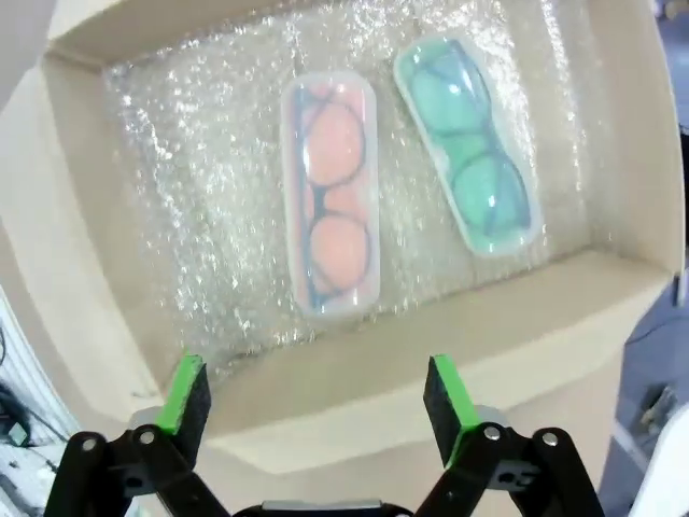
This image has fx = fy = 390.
End to end, the pink case at (331, 195) spans about 0.179 m.
The pink case at (331, 195) and the mint-green case at (468, 145) are 0.101 m apart.
Side to side, the width of the pink case at (331, 195) is about 0.065 m.
